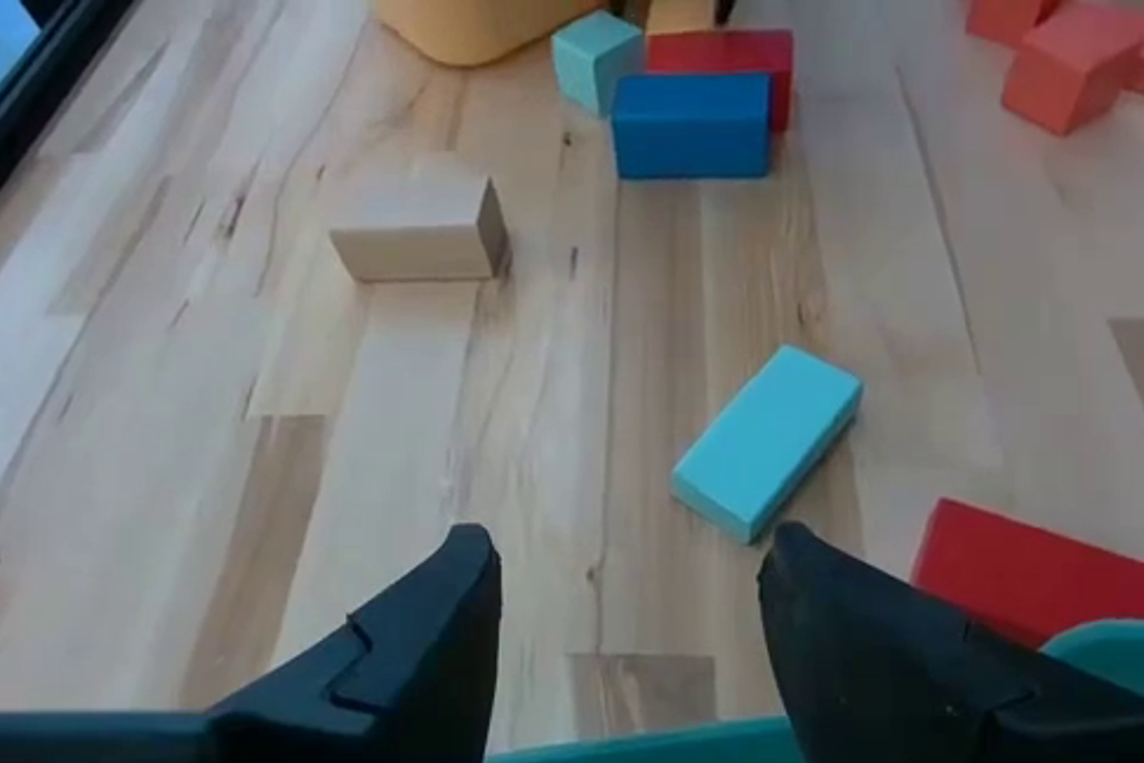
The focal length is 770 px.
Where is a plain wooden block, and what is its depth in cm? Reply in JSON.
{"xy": [424, 231], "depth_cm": 28.4}
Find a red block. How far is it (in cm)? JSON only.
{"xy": [1043, 578], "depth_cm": 19.3}
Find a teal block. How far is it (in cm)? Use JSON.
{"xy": [768, 441], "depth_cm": 22.6}
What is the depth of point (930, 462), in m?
0.230
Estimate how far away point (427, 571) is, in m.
0.089
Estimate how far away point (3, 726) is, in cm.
3.5
